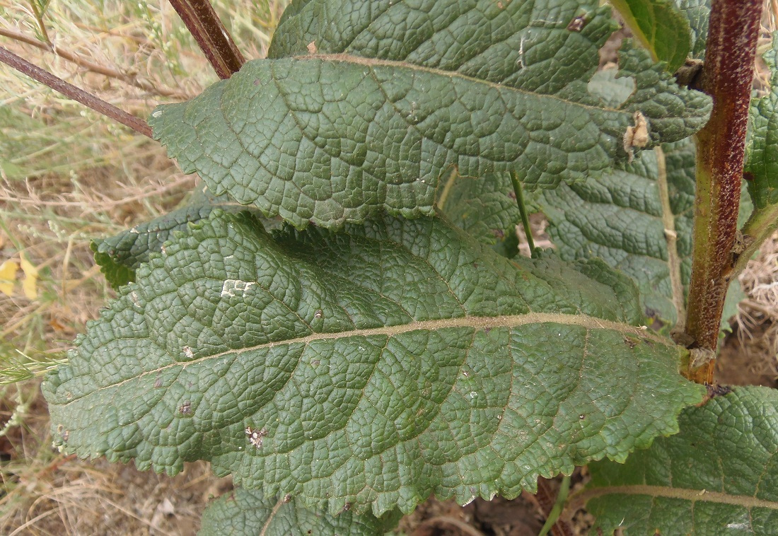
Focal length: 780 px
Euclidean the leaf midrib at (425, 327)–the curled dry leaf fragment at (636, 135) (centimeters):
5.5
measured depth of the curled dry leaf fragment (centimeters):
14.0
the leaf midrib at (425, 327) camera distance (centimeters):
15.9
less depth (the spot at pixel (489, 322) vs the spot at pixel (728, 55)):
spot at pixel (728, 55)
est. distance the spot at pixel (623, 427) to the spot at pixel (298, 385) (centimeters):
6.4
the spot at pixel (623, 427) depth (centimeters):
15.4
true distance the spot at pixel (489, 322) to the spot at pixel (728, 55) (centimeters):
6.7
